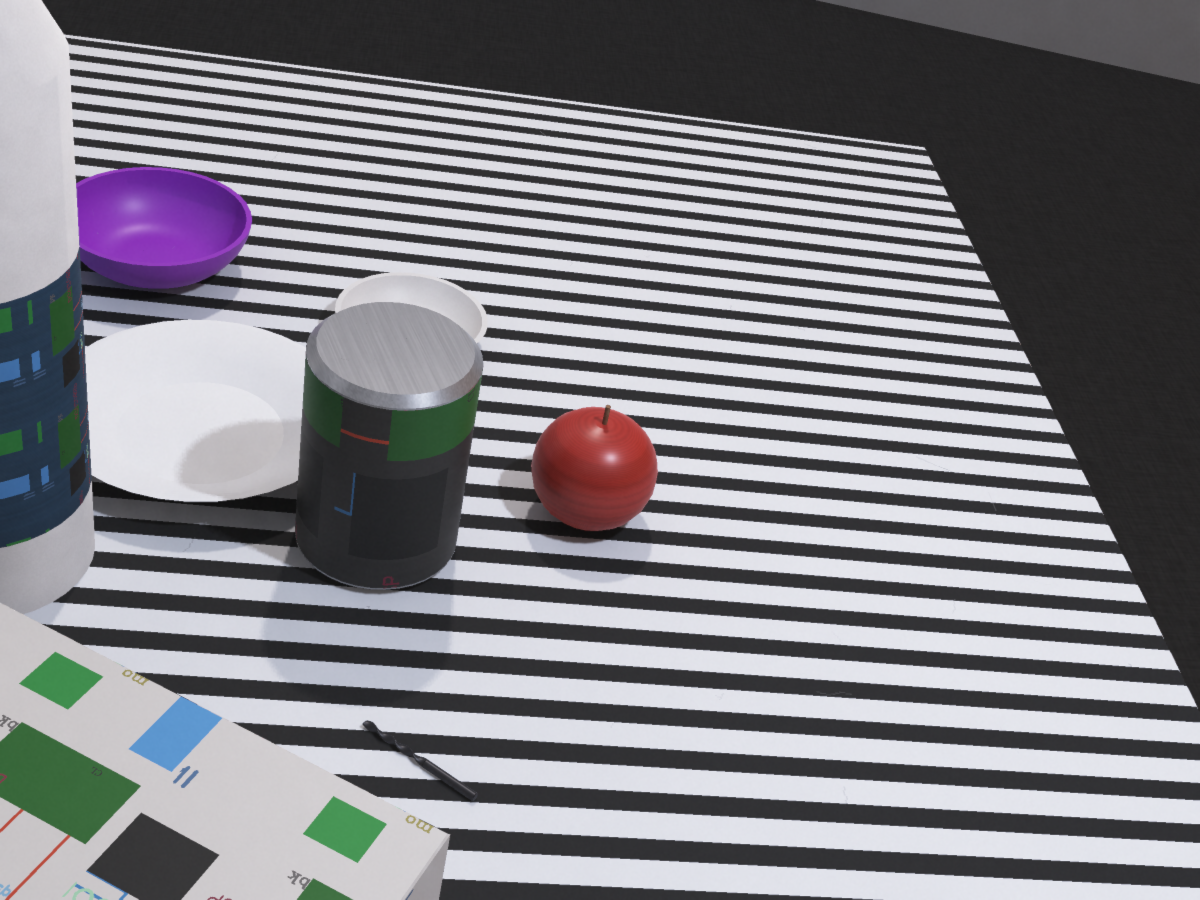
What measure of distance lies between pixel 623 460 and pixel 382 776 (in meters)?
0.186

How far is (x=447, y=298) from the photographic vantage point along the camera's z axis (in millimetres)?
832

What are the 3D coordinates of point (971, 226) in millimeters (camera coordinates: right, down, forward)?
(702, -422, 2812)

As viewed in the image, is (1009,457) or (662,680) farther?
(1009,457)

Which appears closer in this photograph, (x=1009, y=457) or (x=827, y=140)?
(x=1009, y=457)

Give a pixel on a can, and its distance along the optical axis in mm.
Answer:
[385, 443], 607 mm

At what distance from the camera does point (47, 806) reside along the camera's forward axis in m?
0.485

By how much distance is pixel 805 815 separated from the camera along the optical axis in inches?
23.89

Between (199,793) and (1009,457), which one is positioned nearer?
(199,793)

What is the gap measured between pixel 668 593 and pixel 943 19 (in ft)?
10.460

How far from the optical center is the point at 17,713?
51.1 centimetres

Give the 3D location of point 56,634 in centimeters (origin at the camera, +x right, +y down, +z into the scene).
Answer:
(-19.8, 6.7, 54.1)

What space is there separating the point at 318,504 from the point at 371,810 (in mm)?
173

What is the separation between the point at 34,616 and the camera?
618mm

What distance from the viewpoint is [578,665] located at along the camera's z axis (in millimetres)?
650

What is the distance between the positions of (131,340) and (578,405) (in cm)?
23.1

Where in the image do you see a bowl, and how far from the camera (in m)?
[159,226], 0.851 m

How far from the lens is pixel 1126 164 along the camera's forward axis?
10.352ft

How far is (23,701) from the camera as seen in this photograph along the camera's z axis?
0.516m
